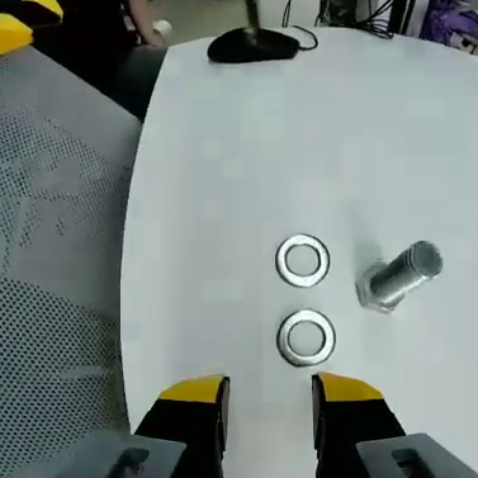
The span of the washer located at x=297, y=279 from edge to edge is 3.5 cm.
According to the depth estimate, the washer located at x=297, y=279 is 17.3 cm from the camera.
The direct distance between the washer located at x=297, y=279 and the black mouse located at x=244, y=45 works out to 28.3 cm.
